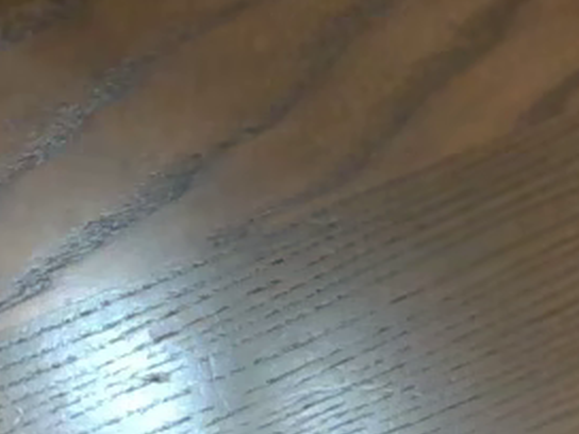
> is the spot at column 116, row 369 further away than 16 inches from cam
No
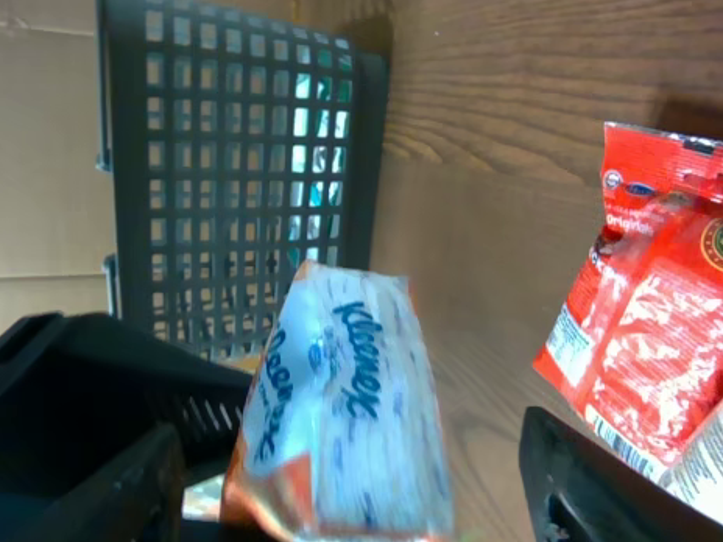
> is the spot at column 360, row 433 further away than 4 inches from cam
No
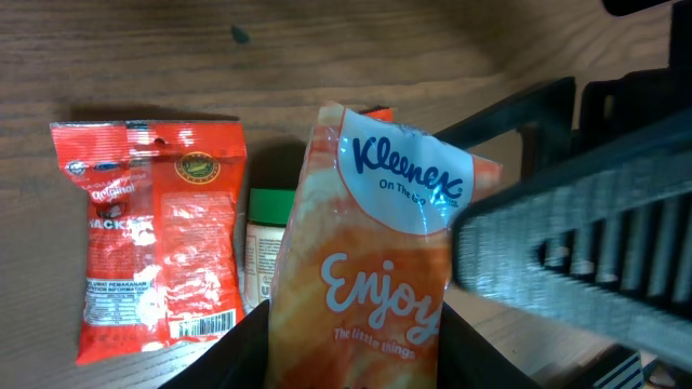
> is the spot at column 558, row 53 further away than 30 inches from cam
No
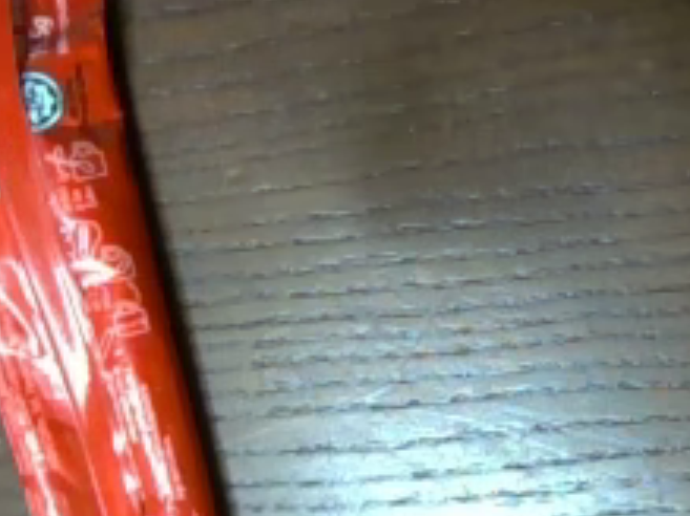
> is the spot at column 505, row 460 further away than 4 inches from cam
Yes
